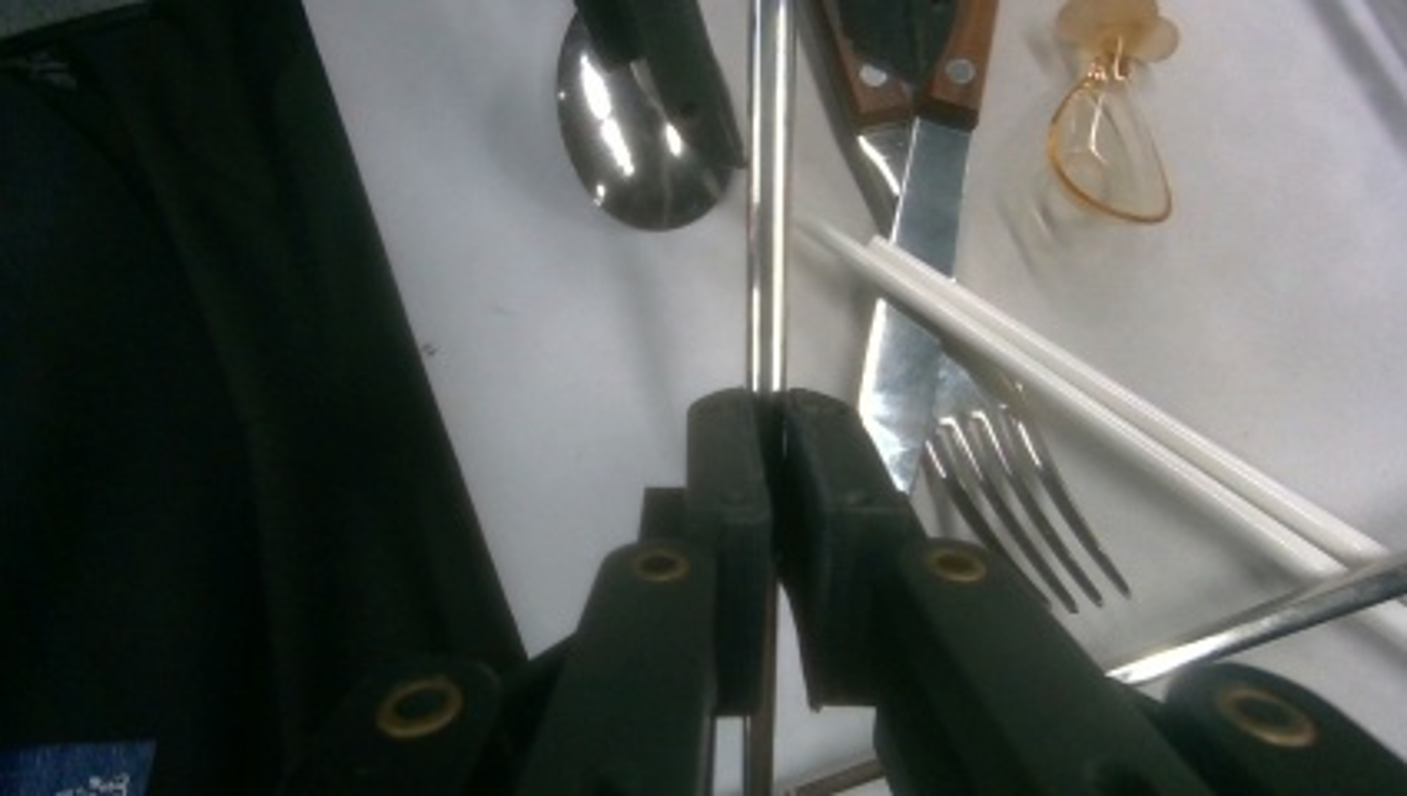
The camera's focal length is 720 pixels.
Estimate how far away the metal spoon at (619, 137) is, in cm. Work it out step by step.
Physical size ≈ 4.1 cm
Opposite edges: (558, 69), (691, 217)
Size in the image = √((691 - 558)² + (217 - 69)²) = 199 px
Distance from the camera = focal length × physical size / size in the image = 720 × 4.1 / 199 = 14.8 cm
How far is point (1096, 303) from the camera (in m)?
0.157
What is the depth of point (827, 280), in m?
0.156
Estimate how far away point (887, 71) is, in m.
0.155
